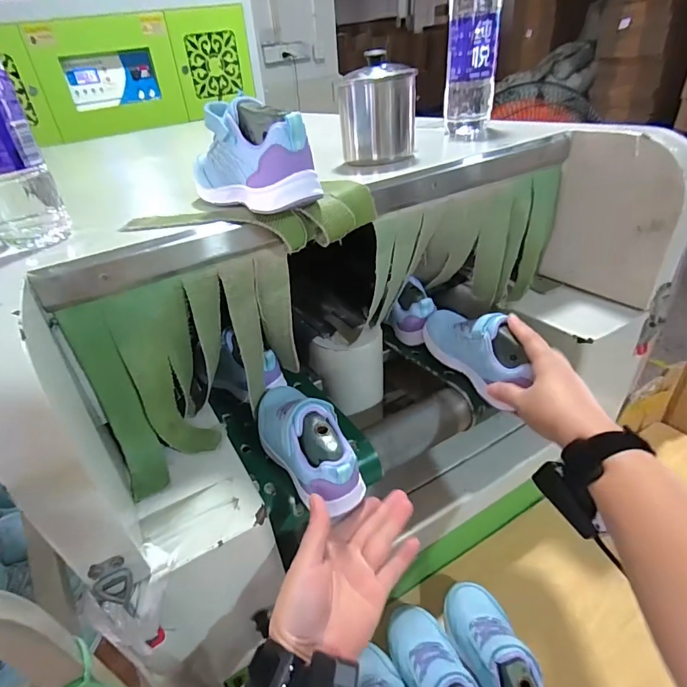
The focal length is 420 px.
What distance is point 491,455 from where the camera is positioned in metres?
0.584

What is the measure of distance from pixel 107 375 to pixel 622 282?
62.2 cm

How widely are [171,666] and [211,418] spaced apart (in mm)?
229

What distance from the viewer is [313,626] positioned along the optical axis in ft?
1.025

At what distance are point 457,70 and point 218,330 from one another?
18.97 inches

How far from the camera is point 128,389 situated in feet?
1.209

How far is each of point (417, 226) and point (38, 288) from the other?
1.269 feet

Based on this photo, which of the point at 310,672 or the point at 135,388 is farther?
the point at 135,388

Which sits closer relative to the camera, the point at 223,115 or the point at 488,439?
the point at 223,115

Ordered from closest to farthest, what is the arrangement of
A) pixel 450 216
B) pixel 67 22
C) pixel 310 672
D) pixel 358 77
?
pixel 310 672, pixel 358 77, pixel 450 216, pixel 67 22

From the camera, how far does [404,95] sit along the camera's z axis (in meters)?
0.490

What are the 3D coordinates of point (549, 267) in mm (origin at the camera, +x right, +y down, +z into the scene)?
(305, -112, 660)

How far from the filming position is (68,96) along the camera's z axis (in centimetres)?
138.4

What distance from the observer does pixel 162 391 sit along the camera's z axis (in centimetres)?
38.7

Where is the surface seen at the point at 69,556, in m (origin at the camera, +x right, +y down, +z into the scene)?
(-0.183, 0.142, 0.259)

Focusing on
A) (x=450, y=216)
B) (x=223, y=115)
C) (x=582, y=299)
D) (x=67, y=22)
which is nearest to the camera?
(x=223, y=115)

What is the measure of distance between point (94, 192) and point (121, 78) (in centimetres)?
41.8

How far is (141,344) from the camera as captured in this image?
14.32 inches

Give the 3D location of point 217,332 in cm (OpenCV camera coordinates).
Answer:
(-13.2, -1.1, 42.3)

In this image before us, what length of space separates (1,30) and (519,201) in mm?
1584

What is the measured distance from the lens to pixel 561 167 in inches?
23.22

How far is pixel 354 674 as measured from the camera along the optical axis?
0.273 m
